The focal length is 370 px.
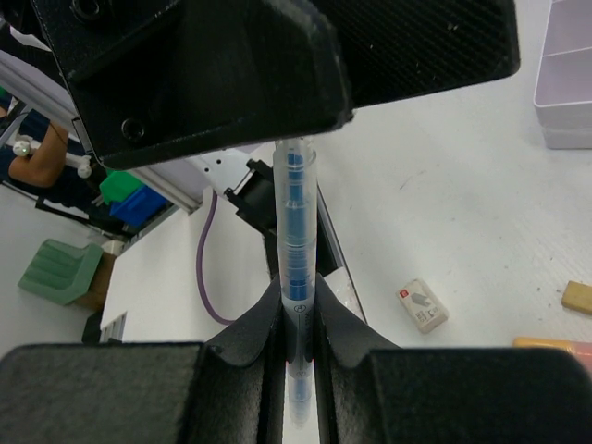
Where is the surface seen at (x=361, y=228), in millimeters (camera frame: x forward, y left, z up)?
(516, -82, -1)

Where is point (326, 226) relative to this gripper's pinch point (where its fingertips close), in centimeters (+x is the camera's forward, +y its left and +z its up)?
(40.3, -3.6, 2.0)

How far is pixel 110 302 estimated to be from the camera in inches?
33.79

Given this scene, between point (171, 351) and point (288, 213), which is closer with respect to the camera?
point (171, 351)

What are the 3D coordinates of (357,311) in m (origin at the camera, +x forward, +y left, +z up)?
(0.447, -0.066, -0.103)

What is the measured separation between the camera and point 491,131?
466 millimetres

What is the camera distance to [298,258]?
99 millimetres

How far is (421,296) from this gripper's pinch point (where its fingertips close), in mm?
284

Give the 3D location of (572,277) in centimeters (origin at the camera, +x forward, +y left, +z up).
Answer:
(33.2, -24.8, -4.6)

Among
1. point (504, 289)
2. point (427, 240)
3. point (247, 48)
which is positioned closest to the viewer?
point (247, 48)

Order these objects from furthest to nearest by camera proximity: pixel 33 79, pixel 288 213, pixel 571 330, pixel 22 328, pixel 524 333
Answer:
1. pixel 22 328
2. pixel 33 79
3. pixel 524 333
4. pixel 571 330
5. pixel 288 213

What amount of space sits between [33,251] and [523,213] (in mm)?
2846

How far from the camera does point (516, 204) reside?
398mm

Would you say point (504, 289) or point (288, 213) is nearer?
point (288, 213)

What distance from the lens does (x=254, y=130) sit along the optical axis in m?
0.073

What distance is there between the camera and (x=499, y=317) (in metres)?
0.352

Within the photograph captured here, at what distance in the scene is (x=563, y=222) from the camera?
36.0 cm

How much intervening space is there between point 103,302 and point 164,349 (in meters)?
2.757

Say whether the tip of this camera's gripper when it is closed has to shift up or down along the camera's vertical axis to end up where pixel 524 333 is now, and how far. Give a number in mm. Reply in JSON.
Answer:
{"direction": "down", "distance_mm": 80}

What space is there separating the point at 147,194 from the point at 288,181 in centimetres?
104.9

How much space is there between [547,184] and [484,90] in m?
0.190

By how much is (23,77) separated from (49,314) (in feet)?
7.261

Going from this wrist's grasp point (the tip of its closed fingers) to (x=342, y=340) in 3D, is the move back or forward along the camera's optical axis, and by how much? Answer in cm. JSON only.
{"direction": "back", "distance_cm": 7.2}

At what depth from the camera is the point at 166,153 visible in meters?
0.099

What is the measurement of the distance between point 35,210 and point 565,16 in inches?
118.97

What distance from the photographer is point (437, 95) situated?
0.561 metres

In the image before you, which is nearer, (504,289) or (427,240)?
(504,289)
